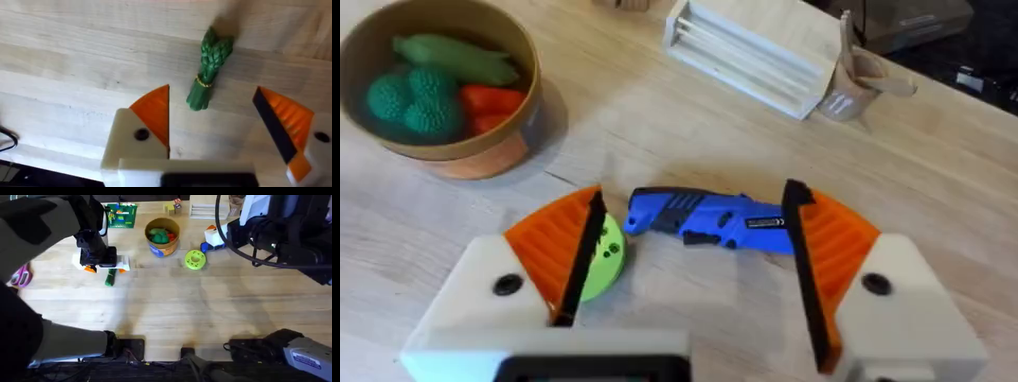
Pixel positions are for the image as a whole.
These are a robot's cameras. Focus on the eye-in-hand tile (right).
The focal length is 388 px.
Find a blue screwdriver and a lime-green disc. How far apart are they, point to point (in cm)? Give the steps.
Blue screwdriver: at (705, 221), depth ≈ 35.5 cm
Lime-green disc: at (603, 260), depth ≈ 34.5 cm
Difference across the image ≈ 9.7 cm
Depth difference = 35.5 - 34.5 = 1.0 cm
Total distance = sqrt(difference across the image^2 + depth difference^2) = sqrt(9.7^2 + 1.0^2) = 9.8 cm
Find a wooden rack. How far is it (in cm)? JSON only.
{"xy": [757, 53], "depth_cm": 43.7}
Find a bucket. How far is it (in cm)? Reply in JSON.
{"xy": [479, 160], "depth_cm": 30.9}
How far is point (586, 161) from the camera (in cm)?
39.7
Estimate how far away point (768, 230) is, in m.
0.351
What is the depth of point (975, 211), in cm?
46.1
